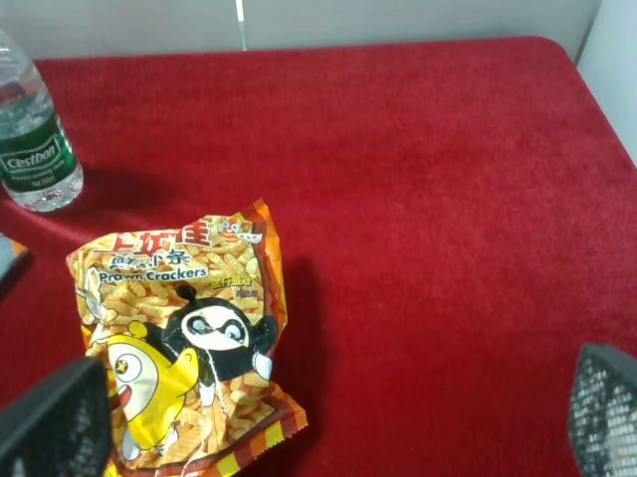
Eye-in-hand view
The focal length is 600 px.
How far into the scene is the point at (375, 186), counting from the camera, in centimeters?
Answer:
51.7 centimeters
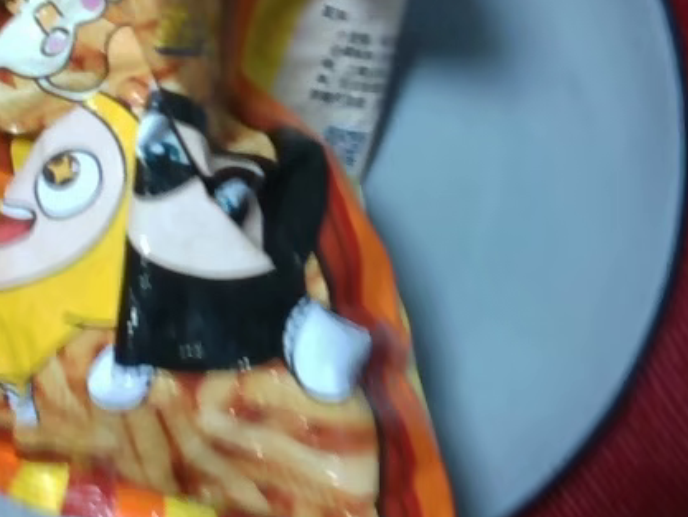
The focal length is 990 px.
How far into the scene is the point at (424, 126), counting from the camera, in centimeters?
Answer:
23.5 centimeters
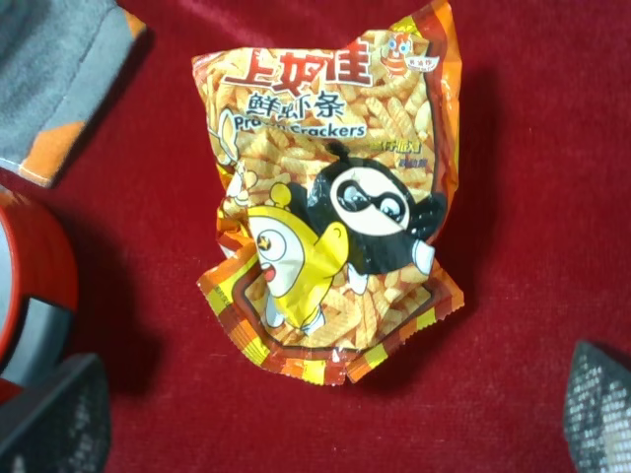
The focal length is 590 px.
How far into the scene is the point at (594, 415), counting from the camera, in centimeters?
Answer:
10.2 centimeters
